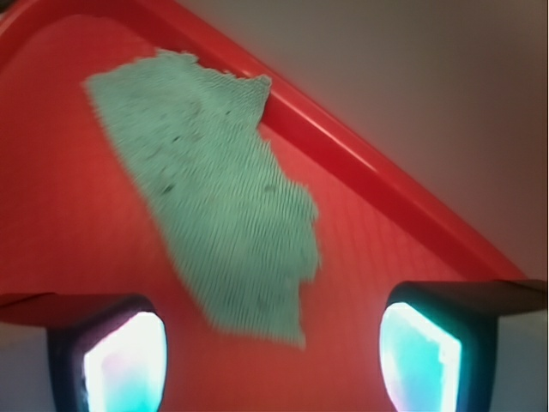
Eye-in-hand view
Question: Compute the depth of the point at 110,42 in camera coordinates. Use a full sentence.
Answer: Measured from the camera, the point at 110,42 is 0.143m away.

Question: Which is farther away in this picture, the point at 321,265 or the point at 425,115? Use a full sentence.
Answer: When the point at 321,265 and the point at 425,115 are compared by camera distance, the farther is the point at 425,115.

Question: The point at 321,265 to the cloth seen at 215,206, how far? Use a full sentence.
Answer: The distance from the point at 321,265 to the cloth seen at 215,206 is 0.063m.

Question: In this image, is the cloth seen at 215,206 over 0.3m away from the camera?
Answer: No.

Question: Quick one: depth of the point at 194,276? Use a full sentence.
Answer: Looking through the camera, the point at 194,276 is about 0.133m away.

Question: Compute the depth of the point at 171,338 in camera coordinates. Use a full sentence.
Answer: The point at 171,338 sits 0.131m from the camera.

Question: how far is it the point at 171,338 to the point at 110,42
Use a full sentence.
Answer: The point at 110,42 lies at a distance from the point at 171,338 of about 0.155m.

Question: distance from camera to the point at 209,148? Use a full sentence.
Answer: Measured from the camera, the point at 209,148 is 0.141m away.

